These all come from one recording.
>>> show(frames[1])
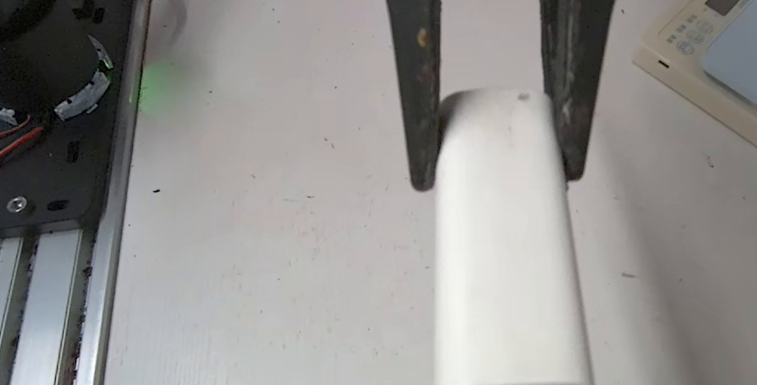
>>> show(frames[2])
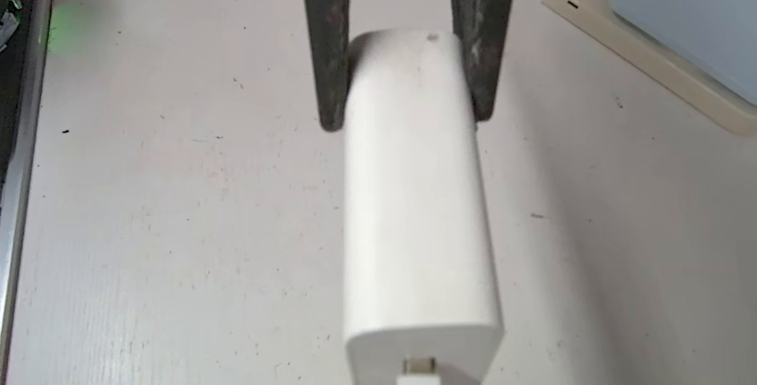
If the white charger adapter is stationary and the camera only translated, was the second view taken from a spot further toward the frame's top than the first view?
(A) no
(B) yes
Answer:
(A) no
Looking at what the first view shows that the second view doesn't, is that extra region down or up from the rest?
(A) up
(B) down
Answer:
(A) up
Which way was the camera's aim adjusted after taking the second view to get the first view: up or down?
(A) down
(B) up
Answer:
(B) up
